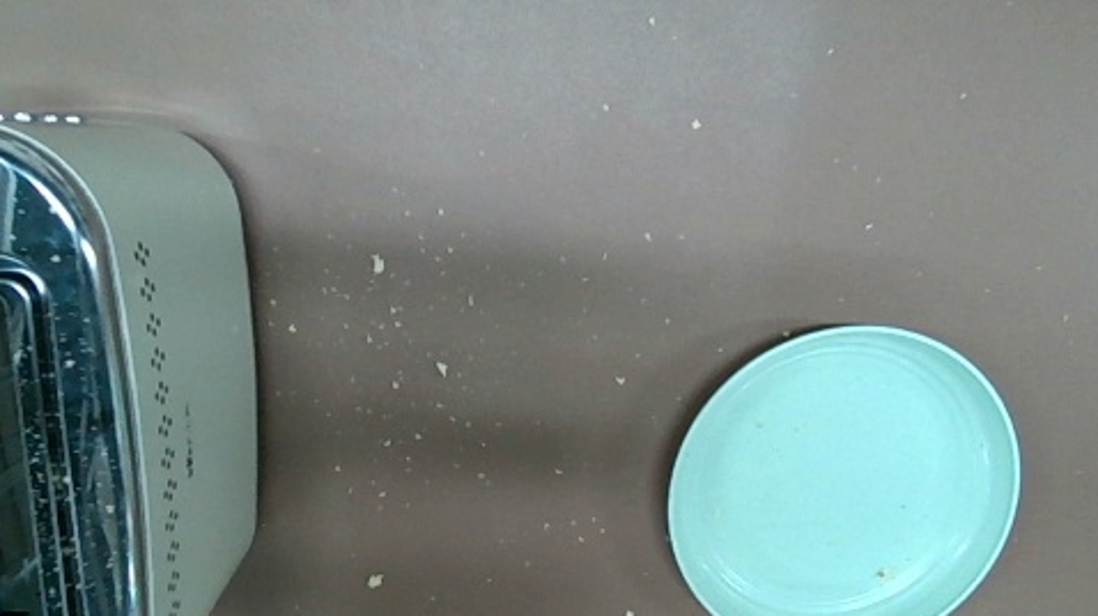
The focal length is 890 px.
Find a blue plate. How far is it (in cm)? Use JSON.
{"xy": [844, 488], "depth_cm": 51.2}
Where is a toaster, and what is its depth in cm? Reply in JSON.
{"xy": [24, 350], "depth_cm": 29.1}
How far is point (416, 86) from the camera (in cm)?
45.1
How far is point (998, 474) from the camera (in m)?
0.503
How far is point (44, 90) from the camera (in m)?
0.443
